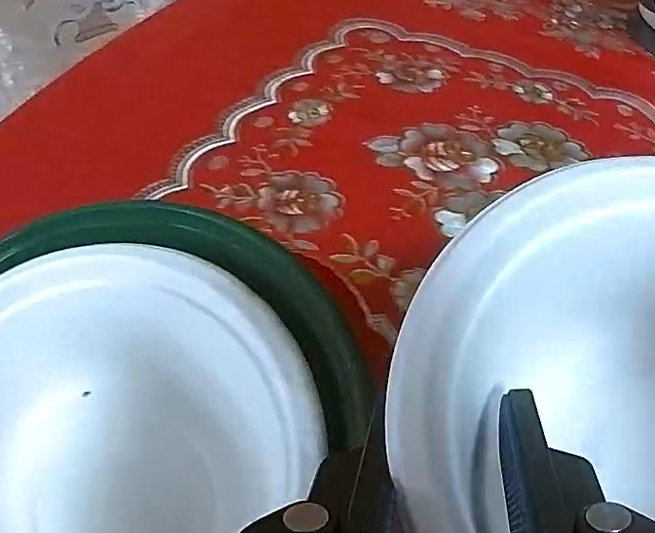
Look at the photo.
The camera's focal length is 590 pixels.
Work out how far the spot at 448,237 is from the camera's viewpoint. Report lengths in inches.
about 11.3 in

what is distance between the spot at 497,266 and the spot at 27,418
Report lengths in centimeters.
about 16.5 cm

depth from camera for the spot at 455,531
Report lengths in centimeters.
about 8.3 cm

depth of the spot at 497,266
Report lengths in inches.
about 4.5 in

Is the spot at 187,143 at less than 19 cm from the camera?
no

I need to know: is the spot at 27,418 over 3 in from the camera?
yes

